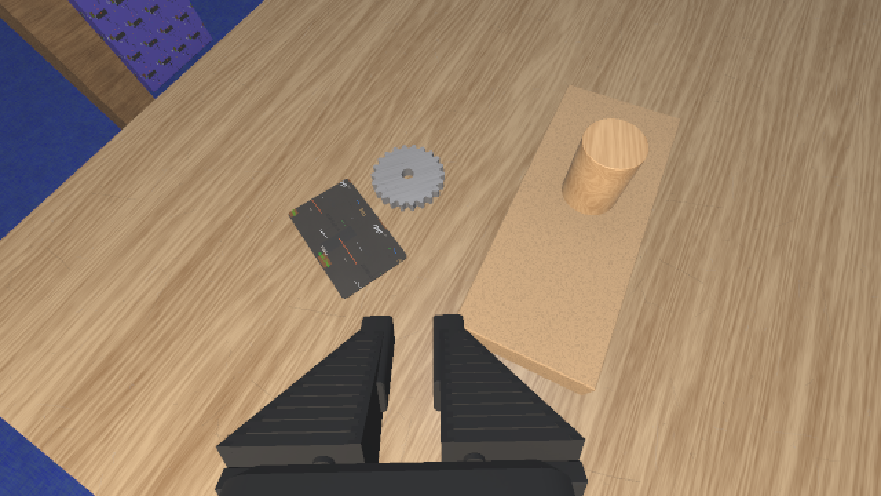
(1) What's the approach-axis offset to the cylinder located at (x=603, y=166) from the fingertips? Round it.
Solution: 10 centimeters.
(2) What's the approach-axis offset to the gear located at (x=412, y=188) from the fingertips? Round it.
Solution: 17 centimeters.
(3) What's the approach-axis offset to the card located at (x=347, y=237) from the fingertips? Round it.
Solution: 14 centimeters.
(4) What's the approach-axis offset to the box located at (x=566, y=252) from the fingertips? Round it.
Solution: 10 centimeters.
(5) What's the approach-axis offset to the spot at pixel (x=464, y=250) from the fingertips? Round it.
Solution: 13 centimeters.
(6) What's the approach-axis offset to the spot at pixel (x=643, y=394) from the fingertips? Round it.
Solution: 5 centimeters.
